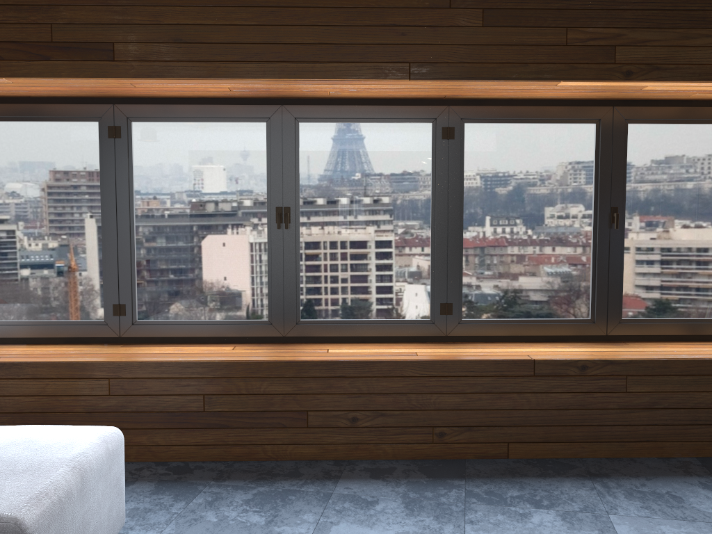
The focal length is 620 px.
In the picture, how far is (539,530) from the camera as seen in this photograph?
2.49m

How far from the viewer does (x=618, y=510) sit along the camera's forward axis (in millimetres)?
2665

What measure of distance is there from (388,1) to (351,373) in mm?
1891

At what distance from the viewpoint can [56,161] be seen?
11.7ft

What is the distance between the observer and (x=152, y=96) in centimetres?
349

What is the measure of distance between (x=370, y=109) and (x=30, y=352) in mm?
2322

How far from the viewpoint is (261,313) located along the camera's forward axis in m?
3.64

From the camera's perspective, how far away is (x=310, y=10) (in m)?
3.06

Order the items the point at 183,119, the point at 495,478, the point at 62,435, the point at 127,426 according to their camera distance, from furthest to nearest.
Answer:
1. the point at 183,119
2. the point at 127,426
3. the point at 495,478
4. the point at 62,435

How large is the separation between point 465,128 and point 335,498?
215 centimetres

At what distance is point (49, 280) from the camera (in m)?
3.60

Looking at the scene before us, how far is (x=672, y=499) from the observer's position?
2.77m

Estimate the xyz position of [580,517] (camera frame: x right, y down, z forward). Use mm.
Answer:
(947, 1064, 2603)

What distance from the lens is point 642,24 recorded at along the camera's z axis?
311 cm

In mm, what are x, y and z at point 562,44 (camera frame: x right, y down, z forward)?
(1038, -1115, 3103)

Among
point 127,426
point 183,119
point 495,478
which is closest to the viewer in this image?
point 495,478

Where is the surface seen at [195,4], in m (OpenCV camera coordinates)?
(-0.79, -1.29, 3.05)

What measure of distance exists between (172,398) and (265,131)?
1.57m

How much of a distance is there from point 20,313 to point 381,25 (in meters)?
2.61

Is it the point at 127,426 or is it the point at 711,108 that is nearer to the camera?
the point at 127,426

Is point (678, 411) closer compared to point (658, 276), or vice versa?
point (678, 411)

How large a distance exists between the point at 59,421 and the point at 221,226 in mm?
1339

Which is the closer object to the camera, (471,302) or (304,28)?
(304,28)
